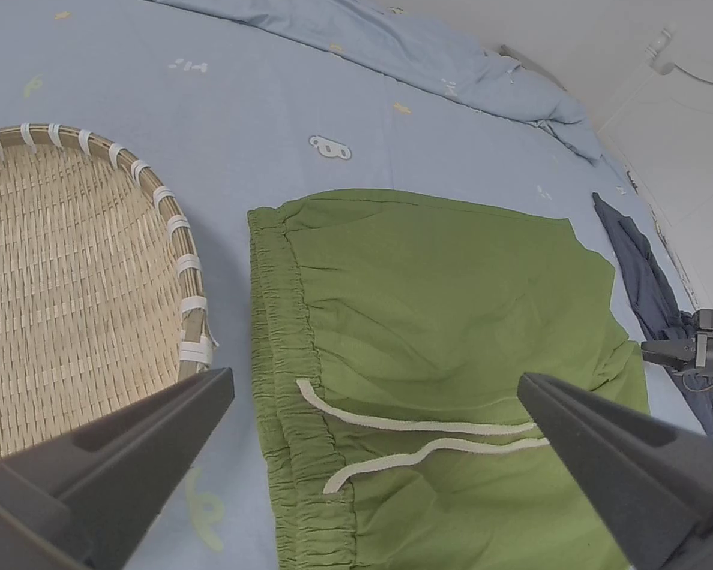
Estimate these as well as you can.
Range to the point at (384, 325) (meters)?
0.232
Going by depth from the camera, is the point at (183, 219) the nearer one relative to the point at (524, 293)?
yep
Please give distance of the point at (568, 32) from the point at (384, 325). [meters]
1.896
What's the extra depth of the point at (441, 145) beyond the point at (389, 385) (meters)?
0.211
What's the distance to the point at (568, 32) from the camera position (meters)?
1.056
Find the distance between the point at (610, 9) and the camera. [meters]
0.859
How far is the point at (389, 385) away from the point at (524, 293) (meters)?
0.209
